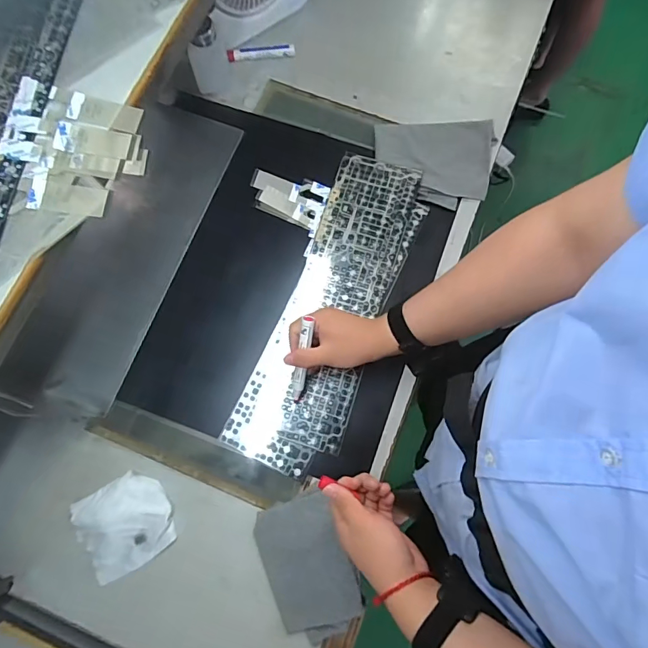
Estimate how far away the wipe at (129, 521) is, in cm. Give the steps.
Edges: (78, 540), (166, 493)
Actual size across the line of sight: about 12.4 cm
Apparent size = sqrt((166 - 78)^2 + (540 - 493)^2) = 100 px
Focal length: about 430 px
Distance from the camera = focal length * actual size / apparent size = 430 * 12.4 / 100 = 53.3 cm
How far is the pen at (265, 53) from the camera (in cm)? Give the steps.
Edges: (227, 56), (295, 50)
Actual size across the line of sight: about 11.2 cm
Apparent size = sqrt((295 - 227)^2 + (56 - 50)^2) = 68 px
Distance from the camera = focal length * actual size / apparent size = 430 * 11.2 / 68 = 70.8 cm
